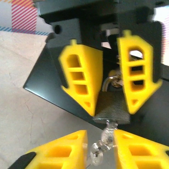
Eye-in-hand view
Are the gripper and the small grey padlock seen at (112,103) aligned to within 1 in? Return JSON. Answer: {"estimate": true}
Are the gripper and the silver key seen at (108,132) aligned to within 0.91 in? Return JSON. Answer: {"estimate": true}
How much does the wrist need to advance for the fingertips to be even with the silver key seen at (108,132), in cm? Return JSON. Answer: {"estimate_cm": 1.4}
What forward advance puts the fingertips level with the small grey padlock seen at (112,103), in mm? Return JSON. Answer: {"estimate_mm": 30}
